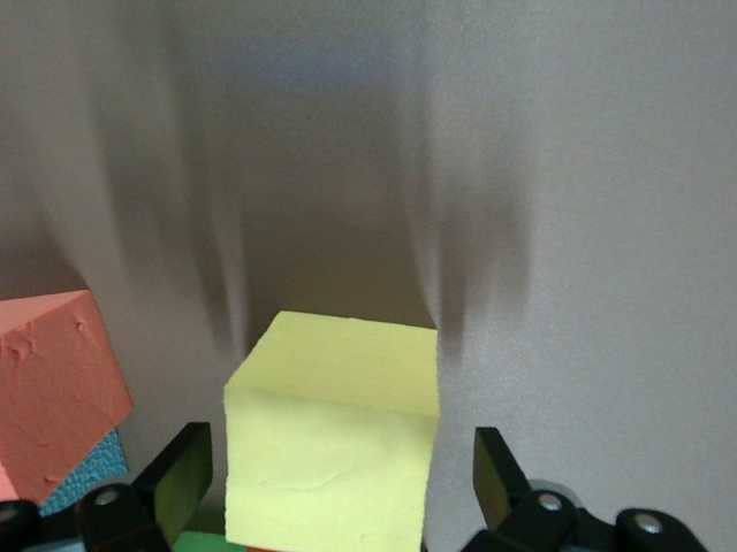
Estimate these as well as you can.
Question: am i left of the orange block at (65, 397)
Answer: no

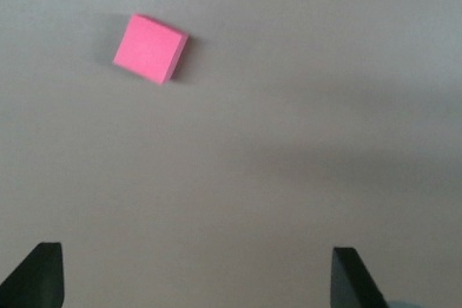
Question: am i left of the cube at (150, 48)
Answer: no

